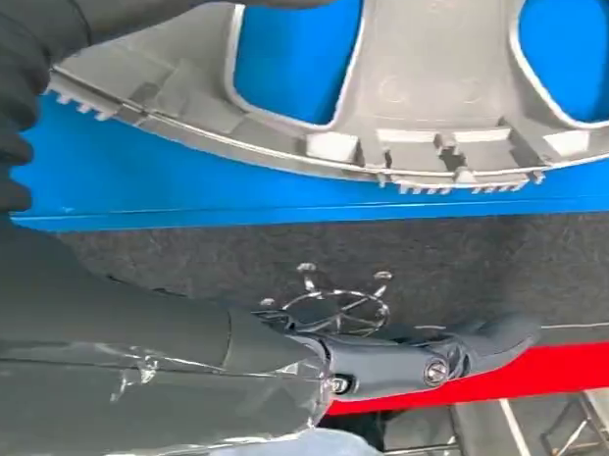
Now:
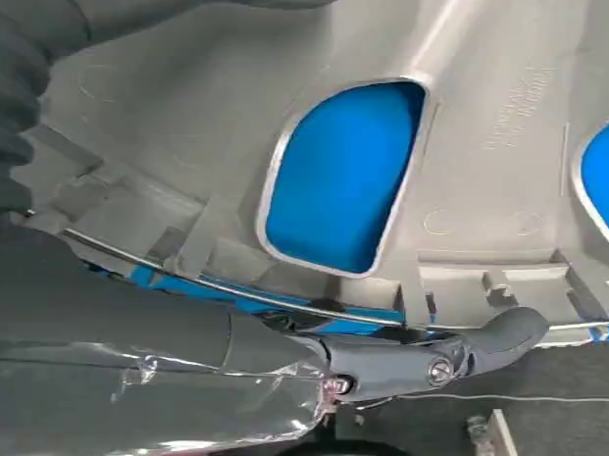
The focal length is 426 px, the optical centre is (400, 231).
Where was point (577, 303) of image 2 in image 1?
[517, 156]
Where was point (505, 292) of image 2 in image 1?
[455, 151]
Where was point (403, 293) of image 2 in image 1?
[363, 149]
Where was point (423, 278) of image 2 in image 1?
[381, 138]
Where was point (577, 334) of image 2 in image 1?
[515, 177]
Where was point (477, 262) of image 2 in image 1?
[429, 126]
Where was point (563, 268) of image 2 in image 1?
[506, 130]
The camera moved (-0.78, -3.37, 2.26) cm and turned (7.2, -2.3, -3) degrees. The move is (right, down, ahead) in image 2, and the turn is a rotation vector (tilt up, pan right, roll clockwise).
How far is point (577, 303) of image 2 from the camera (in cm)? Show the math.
Same point in image 1: (517, 156)
Lens distortion: small
With the camera's turn undone = (517, 156) rotated by (-7.2, 2.3, 3) degrees = (536, 216)
Parallax in y = 216 − 303 = -87 px
Pixels from centre = 216 − 231 = -15 px
Depth = (focal length × move down − pixels from centre × move ahead) ÷ parallax = (426 × (-3.37) − (-15) × 2.26) ÷ (-87) = (-1435.62 − (-33.9)) ÷ (-87) = -1401.72 ÷ (-87) = 16.1 cm
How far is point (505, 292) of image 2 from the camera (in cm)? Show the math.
Same point in image 1: (455, 151)
Lens distortion: small
With the camera's turn undone = (455, 151) rotated by (-7.2, 2.3, 3) degrees = (474, 208)
Parallax in y = 208 − 292 = -84 px
Pixels from centre = 208 − 231 = -23 px
Depth = (focal length × move down − pixels from centre × move ahead) ÷ parallax = (426 × (-3.37) − (-23) × 2.26) ÷ (-84) = (-1435.62 − (-51.98)) ÷ (-84) = -1383.64 ÷ (-84) = 16.5 cm
